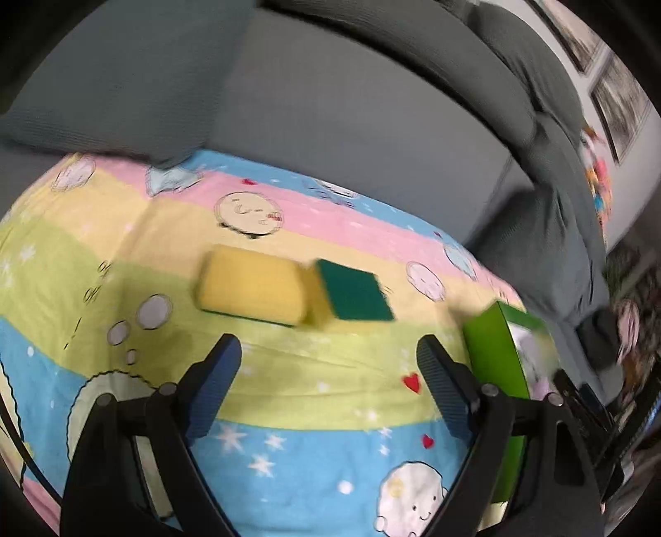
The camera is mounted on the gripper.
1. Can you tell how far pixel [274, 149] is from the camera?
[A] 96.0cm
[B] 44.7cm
[B]
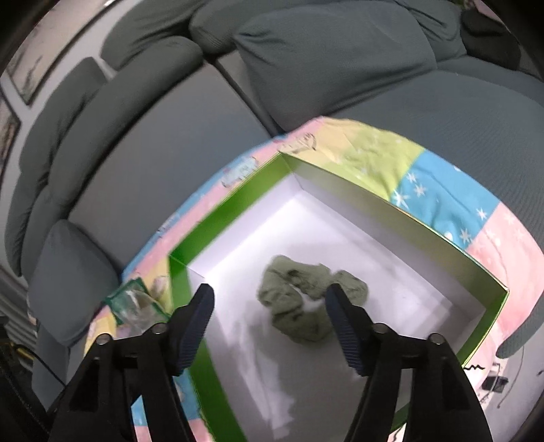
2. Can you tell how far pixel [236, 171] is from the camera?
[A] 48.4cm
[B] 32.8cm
[A]
